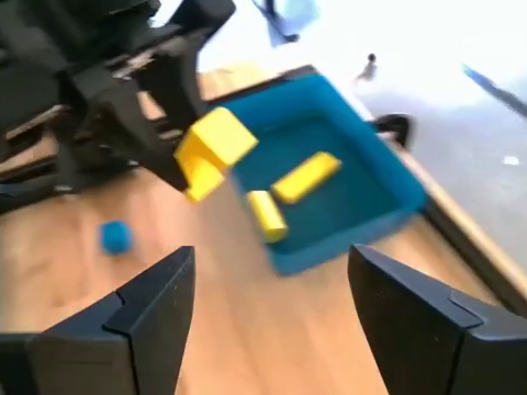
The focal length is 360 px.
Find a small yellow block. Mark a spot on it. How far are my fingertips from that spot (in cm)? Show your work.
Where the fingertips would meet: at (276, 258), depth ≈ 10.9 cm
Small yellow block: at (318, 166), depth ≈ 48.0 cm
Ahead = object depth - fingertip depth = 48.0 - 10.9 = 37.1 cm
Right of the fingertips ≈ 9.3 cm
Down from the fingertips ≈ -6.2 cm
Total distance = √(ahead² + right² + down²) = √(37.1² + 9.3² + (-6.2)²) = 38.7 cm
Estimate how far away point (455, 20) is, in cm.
224.3
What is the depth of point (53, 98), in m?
0.176
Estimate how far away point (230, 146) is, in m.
0.207
